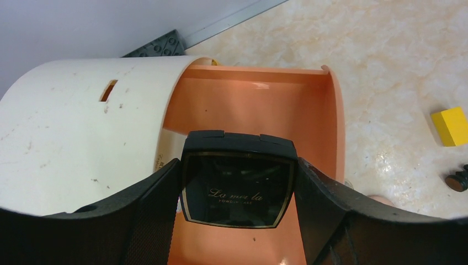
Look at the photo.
Input: find the forward offset of the small box located at (449, 120) from the fingertips along the gripper's pointing direction
Output: ~13.8 centimetres
Input: From the jaws, how far left or right is the small box located at (449, 120)?
Output: right 28.6 centimetres
